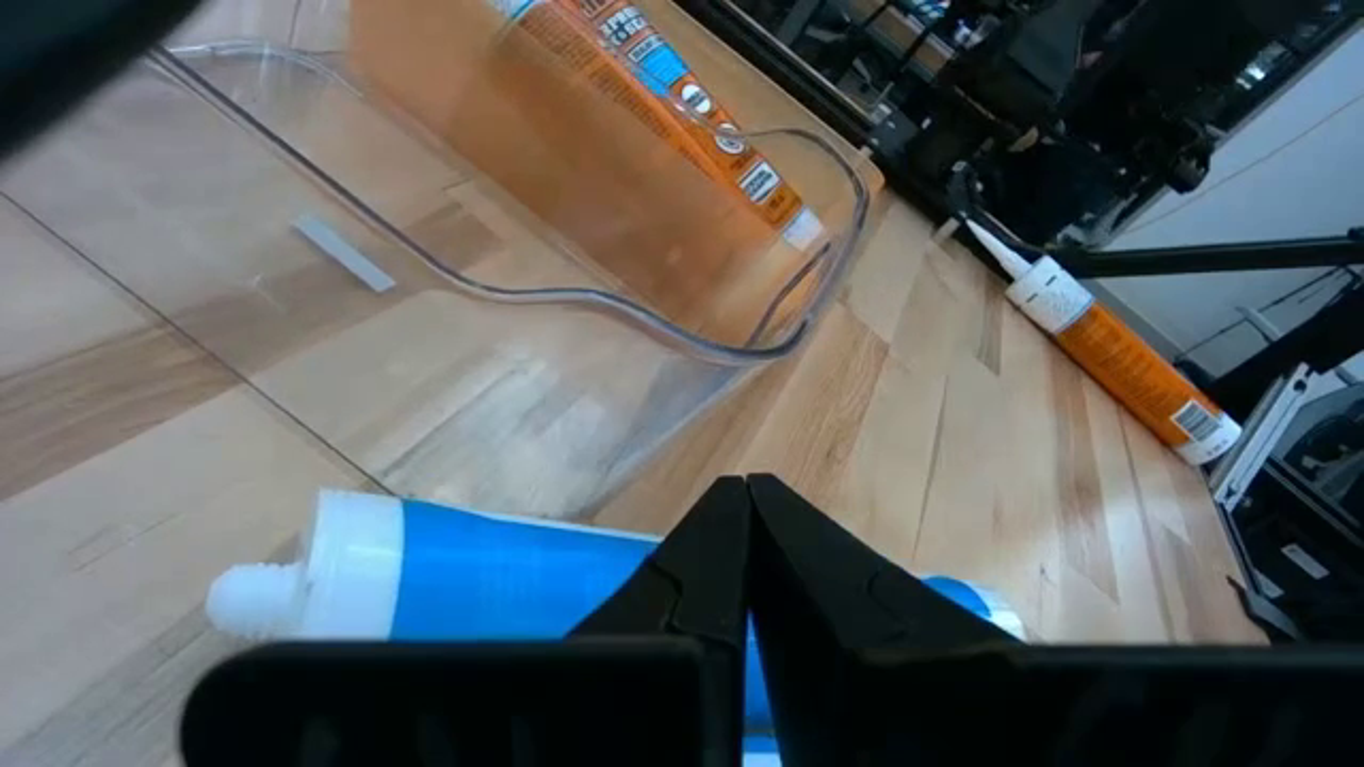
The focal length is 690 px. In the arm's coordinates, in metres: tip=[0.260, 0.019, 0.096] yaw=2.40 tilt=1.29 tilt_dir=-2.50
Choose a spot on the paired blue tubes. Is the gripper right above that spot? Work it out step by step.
Paired blue tubes: pixel (493, 586)
Going straight down, the gripper lands at: (489, 758)
Error right in the image ≈ -0.021 m
Error up in the image ≈ 0.016 m
Image right, in the arm's axes = (cos(yaw), sin(yaw)) = (cos(2.40), sin(2.40)) = (-0.737, 0.675)
Image up, in the arm's axes = (-sin(yaw), cos(yaw)) = (-0.675, -0.737)
Move = error right × image right + error up × image up = -0.021 × (-0.737, 0.675) + 0.016 × (-0.675, -0.737) = (0.005, -0.026) m
Target = tip + move = (0.260, 0.019) + (0.005, -0.026) = (0.265, -0.007) m
Length of the move = √(0.005² + (-0.026)²) = 0.026 m
Lined up (within 0.02 m)? 0.026 ≥ 0.02, so no
